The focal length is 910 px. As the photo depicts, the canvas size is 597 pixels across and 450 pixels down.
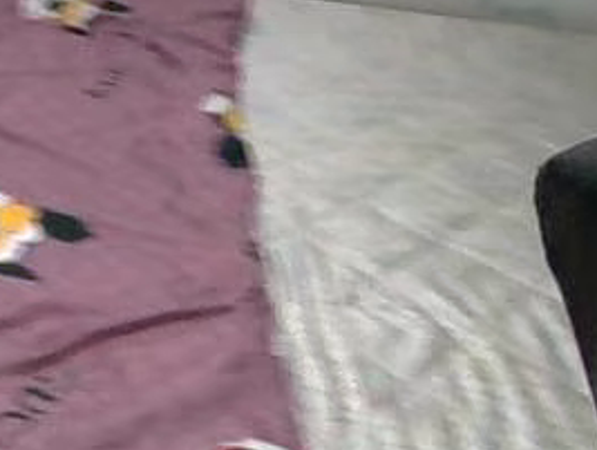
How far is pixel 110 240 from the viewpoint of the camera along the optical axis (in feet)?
2.345

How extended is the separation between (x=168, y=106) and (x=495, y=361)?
1.287 ft

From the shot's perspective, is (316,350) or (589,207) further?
(316,350)

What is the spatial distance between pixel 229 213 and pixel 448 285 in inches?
7.44

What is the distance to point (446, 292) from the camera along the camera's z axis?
30.70 inches

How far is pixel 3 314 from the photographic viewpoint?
616 millimetres

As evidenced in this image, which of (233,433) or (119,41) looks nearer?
(233,433)

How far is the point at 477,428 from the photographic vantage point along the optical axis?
65.0 centimetres

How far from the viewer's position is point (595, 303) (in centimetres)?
9.8

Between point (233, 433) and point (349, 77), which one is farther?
point (349, 77)

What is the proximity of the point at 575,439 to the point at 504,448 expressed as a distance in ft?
0.177

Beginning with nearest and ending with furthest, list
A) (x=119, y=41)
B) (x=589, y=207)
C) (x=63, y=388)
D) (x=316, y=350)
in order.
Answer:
1. (x=589, y=207)
2. (x=63, y=388)
3. (x=316, y=350)
4. (x=119, y=41)

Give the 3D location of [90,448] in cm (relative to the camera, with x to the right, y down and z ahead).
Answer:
(-12.1, 12.8, 53.5)

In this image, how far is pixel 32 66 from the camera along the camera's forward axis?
929 millimetres

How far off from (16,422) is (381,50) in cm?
81.9

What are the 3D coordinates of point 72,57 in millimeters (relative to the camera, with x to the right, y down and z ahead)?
(-246, -182, 965)

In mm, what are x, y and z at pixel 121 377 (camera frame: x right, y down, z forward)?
(-113, 96, 589)

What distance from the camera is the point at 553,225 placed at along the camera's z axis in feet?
0.353

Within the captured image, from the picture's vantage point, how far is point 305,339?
69.2cm

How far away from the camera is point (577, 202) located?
10.0cm

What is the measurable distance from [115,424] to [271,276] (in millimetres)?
229

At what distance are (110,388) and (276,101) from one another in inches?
20.60

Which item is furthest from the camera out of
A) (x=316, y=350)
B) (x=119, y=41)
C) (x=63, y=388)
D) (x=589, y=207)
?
(x=119, y=41)
